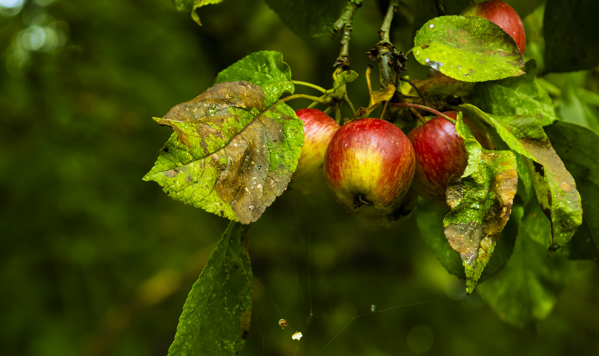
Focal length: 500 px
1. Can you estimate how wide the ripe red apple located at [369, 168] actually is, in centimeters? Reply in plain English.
To grasp the ripe red apple located at [369, 168], the gripper must open about 5.2 cm.
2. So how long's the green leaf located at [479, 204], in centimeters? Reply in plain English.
At full length, the green leaf located at [479, 204] measures close to 9.4 cm.
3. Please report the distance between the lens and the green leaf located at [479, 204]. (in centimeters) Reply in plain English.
The green leaf located at [479, 204] has a depth from the camera of 26.3 cm.
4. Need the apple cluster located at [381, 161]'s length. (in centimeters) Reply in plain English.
Taking its longest dimension, the apple cluster located at [381, 161] measures about 11.7 cm.
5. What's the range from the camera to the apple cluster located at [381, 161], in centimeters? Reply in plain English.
The image puts the apple cluster located at [381, 161] at a depth of 28.5 cm.
